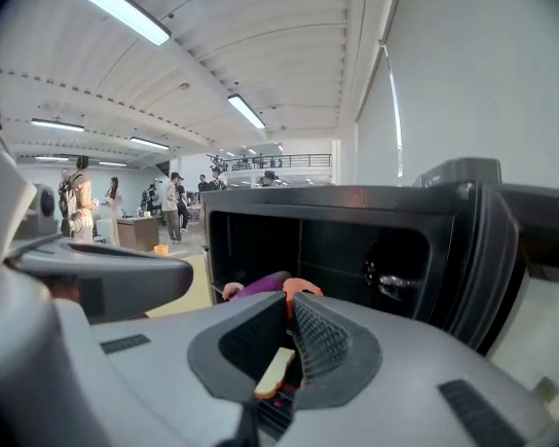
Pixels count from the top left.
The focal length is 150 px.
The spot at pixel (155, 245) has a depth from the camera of 93 in.
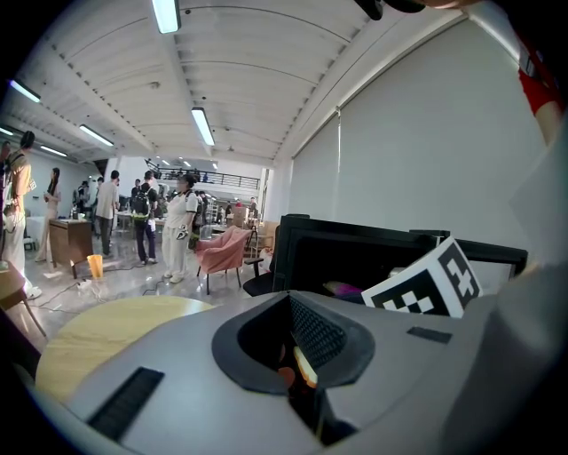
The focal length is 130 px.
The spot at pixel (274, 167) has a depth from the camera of 151 in.
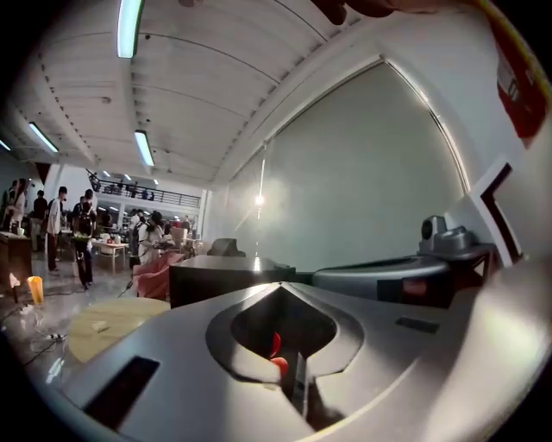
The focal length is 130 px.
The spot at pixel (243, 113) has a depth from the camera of 61 in.
